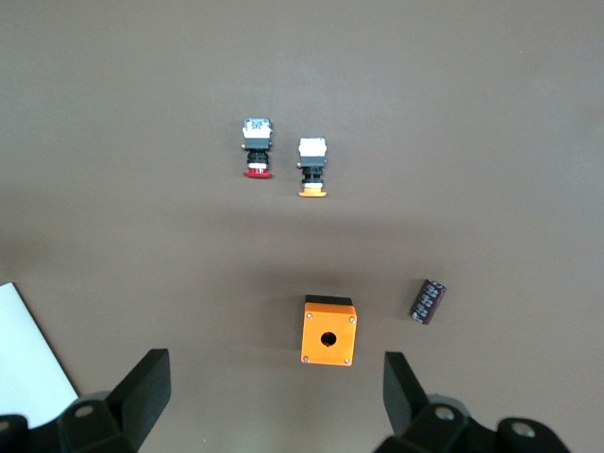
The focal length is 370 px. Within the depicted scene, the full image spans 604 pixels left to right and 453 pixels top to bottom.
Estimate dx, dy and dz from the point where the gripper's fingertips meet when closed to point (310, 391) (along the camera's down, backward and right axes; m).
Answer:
(0.207, -0.430, 0.021)

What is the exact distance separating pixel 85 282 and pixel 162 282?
121mm

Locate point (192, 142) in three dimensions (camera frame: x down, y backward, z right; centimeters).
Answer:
(-12.0, -51.6, -15.8)

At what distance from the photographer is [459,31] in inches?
19.04

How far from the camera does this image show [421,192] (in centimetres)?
52.7

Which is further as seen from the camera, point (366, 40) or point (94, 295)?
point (94, 295)

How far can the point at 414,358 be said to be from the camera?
57.9 cm

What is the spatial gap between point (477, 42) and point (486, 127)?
0.371ft

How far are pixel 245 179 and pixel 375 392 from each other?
1.303ft

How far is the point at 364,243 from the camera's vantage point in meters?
0.543

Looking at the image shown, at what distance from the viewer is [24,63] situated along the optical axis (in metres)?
0.498

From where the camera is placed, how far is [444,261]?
0.547m

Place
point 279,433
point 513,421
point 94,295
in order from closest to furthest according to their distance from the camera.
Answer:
point 513,421 < point 94,295 < point 279,433

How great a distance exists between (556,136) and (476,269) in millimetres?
218

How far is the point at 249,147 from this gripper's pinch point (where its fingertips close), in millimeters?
372

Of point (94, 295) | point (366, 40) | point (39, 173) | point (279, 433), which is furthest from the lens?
point (279, 433)

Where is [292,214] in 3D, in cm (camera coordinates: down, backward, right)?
(-1.9, -53.5, -1.8)

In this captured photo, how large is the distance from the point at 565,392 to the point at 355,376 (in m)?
0.344

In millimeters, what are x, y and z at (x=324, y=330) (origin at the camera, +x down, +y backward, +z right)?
(142, -505, 27)

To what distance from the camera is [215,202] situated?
0.533 meters

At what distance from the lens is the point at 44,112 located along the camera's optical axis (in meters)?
0.511

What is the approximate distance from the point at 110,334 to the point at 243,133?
38.4cm

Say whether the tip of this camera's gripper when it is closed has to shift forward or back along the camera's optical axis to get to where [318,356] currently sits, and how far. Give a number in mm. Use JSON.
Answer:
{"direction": "forward", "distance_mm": 349}

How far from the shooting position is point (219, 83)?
19.69 inches

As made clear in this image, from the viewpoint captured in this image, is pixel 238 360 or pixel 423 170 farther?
pixel 238 360

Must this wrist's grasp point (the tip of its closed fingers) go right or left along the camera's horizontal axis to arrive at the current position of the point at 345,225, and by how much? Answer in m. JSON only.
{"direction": "right", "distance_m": 0.072}

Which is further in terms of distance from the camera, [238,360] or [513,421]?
[238,360]
